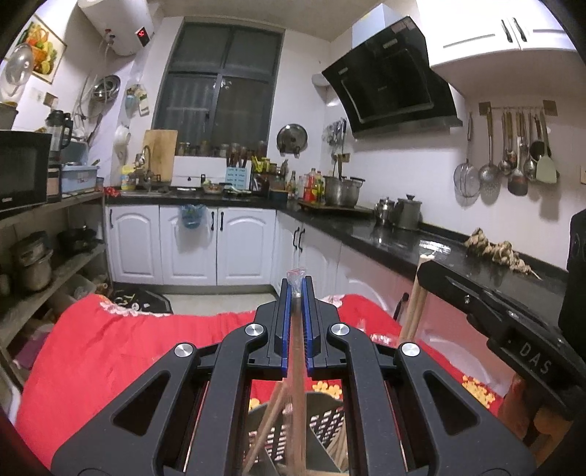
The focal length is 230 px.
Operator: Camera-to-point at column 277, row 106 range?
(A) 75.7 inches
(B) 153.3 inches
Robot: (A)
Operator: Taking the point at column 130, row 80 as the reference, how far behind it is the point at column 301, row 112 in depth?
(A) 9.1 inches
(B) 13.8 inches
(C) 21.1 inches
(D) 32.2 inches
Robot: (D)
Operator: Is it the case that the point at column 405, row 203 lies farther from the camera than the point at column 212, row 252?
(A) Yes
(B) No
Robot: (B)
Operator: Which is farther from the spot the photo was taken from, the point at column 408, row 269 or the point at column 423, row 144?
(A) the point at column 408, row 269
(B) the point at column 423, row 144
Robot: (B)
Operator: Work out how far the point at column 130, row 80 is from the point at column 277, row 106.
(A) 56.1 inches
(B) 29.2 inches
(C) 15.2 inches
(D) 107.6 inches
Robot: (A)
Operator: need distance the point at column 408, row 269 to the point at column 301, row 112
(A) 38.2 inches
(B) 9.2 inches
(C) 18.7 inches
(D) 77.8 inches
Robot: (D)
